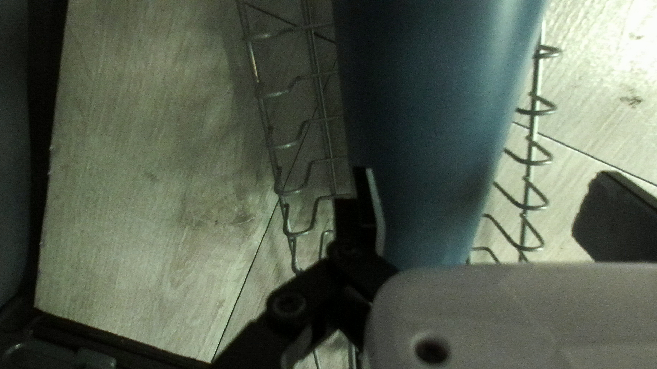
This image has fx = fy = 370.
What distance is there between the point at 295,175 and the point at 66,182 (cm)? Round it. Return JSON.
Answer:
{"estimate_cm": 16}
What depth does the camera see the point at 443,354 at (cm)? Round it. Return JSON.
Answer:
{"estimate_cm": 7}
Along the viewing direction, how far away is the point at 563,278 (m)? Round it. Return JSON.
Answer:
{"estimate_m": 0.08}
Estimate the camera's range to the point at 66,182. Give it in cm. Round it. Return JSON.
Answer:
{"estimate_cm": 26}
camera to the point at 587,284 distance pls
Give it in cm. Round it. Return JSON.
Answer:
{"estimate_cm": 8}
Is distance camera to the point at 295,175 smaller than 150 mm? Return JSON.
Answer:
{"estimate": false}
